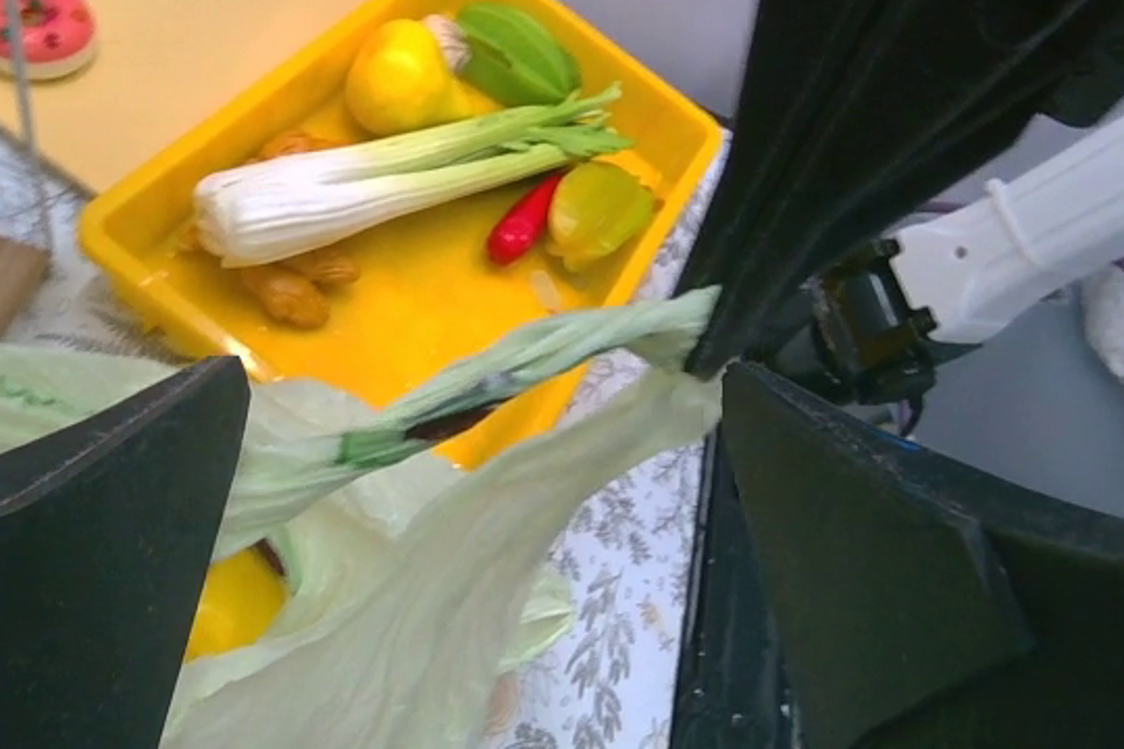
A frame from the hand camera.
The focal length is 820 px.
If the yellow pepper at 600,209 were moved to the other side of the leek, which way would it travel in the picture, left or right?
left

If the yellow pepper at 600,209's image x-coordinate (increasing rightward) were mistakenly reported using the leek's, would the value be too large or too small?
too small

